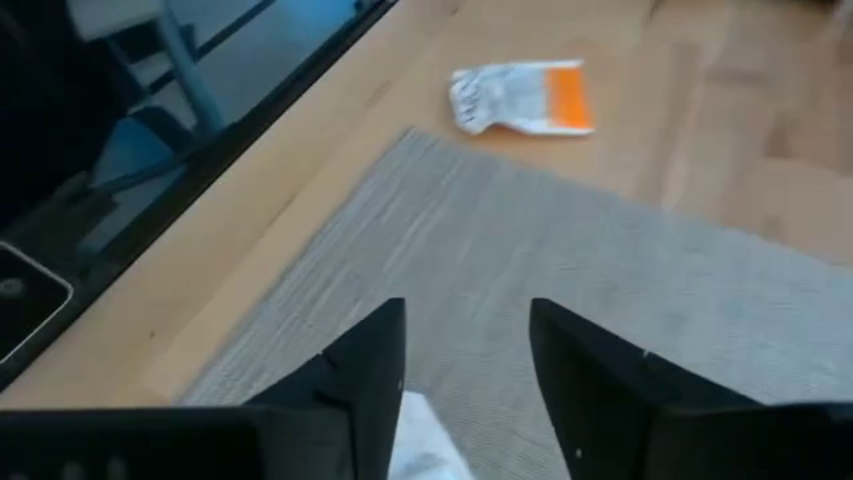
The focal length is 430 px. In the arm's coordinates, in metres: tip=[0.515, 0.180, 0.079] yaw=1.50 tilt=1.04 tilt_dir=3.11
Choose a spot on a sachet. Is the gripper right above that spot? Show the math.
Sachet: pixel (429, 447)
Where the gripper would land: (476, 408)
Offset right in the image ≈ -0.018 m
Offset up in the image ≈ -0.014 m
Image right, in the arm's axes = (cos(yaw), sin(yaw)) = (cos(1.50), sin(1.50)) = (0.071, 0.997)
Image up, in the arm's axes = (-sin(yaw), cos(yaw)) = (-0.997, 0.071)
Move = offset right × image right + offset up × image up = -0.018 × (0.071, 0.997) + (-0.014) × (-0.997, 0.071) = (0.013, -0.019) m
New position = tip + move = (0.515, 0.180) + (0.013, -0.019) = (0.528, 0.161) m
Length of the move = √(0.013² + (-0.019)²) = 0.023 m
Lined up (within 0.02 m)? 0.023 ≥ 0.02, so no
